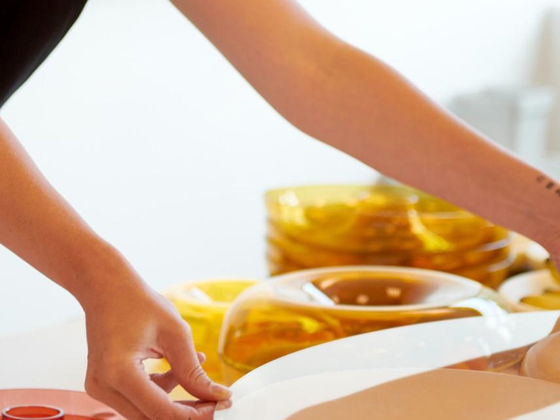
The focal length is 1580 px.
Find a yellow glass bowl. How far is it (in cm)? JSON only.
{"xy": [340, 310], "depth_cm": 146.7}
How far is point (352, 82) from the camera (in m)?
1.694
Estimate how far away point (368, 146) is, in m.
1.705
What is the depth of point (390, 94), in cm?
167.5
